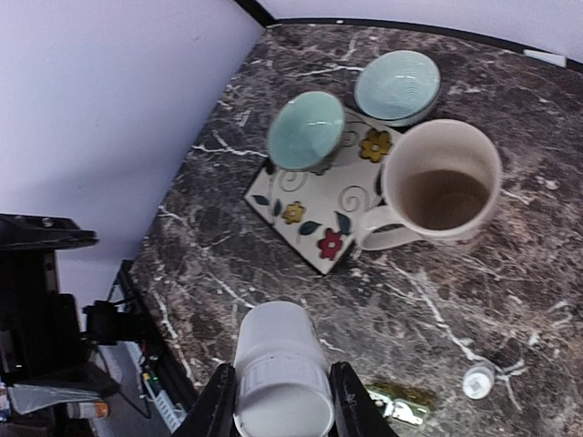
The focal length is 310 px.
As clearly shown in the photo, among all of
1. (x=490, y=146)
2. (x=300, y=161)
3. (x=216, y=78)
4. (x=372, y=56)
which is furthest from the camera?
(x=216, y=78)

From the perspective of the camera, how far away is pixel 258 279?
460mm

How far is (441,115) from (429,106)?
0.180ft

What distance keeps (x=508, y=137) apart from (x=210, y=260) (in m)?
0.490

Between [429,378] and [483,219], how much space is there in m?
0.194

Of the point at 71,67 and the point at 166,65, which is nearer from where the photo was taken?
the point at 71,67

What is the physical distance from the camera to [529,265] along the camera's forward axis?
0.821 feet

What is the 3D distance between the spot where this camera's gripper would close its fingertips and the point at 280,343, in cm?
1.2

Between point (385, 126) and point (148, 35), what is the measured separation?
527 mm

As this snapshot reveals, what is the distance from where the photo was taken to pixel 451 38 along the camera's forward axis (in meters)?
0.363

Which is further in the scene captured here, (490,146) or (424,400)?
(424,400)

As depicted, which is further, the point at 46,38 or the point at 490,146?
the point at 46,38

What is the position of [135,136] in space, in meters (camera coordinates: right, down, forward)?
(-0.331, -0.186, 0.630)

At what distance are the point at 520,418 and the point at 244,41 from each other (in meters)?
0.872

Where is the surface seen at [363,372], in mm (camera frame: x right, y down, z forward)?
(94, 179, 327)

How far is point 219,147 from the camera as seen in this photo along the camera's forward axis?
2.017ft

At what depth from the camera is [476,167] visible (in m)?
0.231

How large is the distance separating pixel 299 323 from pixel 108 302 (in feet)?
1.857

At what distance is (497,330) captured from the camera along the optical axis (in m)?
0.254

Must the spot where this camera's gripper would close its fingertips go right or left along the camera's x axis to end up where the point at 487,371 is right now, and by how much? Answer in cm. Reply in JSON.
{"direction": "right", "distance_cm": 18.6}

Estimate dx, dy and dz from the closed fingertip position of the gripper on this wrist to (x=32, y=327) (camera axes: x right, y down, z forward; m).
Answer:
(-0.162, 0.017, 0.054)

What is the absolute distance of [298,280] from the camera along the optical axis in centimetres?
41.8

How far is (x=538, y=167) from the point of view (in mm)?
263

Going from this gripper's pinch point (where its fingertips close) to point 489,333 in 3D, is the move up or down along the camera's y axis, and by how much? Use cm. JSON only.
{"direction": "down", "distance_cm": 6.6}

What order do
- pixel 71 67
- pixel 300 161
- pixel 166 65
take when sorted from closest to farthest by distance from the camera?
pixel 300 161 → pixel 71 67 → pixel 166 65

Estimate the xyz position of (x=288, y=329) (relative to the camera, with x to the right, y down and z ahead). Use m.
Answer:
(0.002, 0.038, 0.104)

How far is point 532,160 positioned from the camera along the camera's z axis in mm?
269
